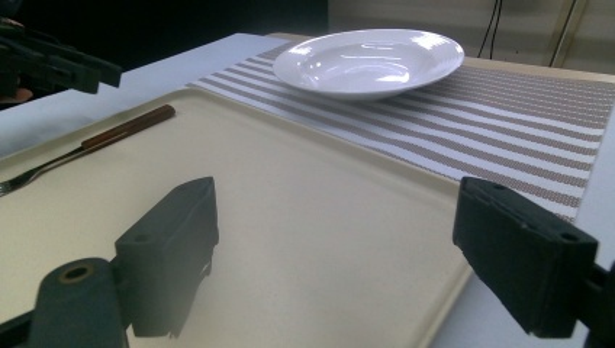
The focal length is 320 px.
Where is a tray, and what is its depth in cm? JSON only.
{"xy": [340, 273], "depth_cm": 17.3}
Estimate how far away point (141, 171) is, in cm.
27.7
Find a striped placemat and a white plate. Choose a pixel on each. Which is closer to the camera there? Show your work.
Striped placemat: pixel (502, 126), depth ≈ 27.3 cm
White plate: pixel (364, 64), depth ≈ 39.9 cm
Compare the depths: 27.3 < 39.9
Closer: striped placemat
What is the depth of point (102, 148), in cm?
31.8
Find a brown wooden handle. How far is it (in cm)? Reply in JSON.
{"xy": [161, 113], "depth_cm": 35.0}
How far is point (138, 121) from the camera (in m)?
0.338
